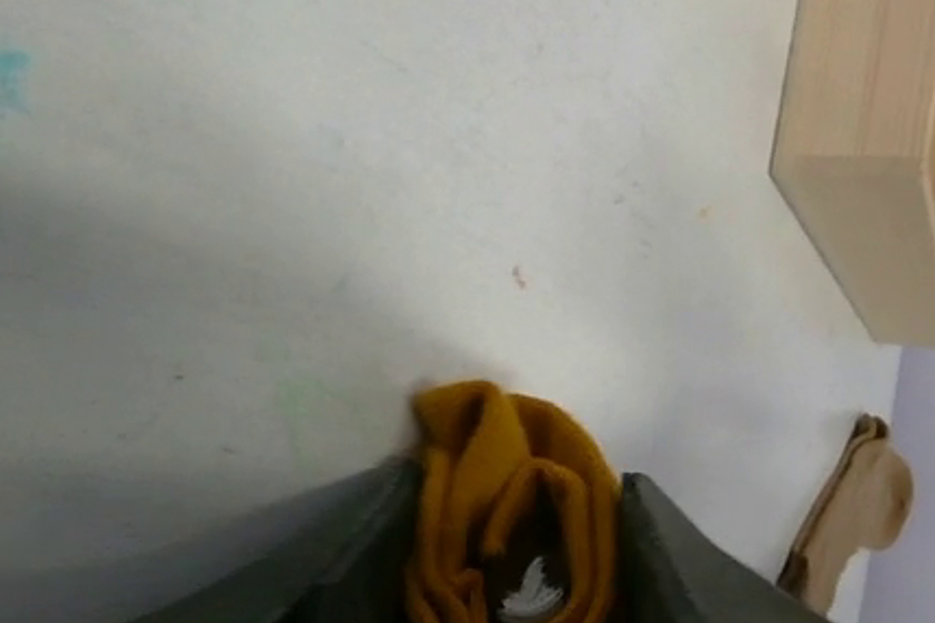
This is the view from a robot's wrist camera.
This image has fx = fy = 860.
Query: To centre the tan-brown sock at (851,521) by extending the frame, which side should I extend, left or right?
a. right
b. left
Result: a.
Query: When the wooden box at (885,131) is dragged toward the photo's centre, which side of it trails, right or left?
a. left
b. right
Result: b.
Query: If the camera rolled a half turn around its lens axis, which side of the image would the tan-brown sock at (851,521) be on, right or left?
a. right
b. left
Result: b.
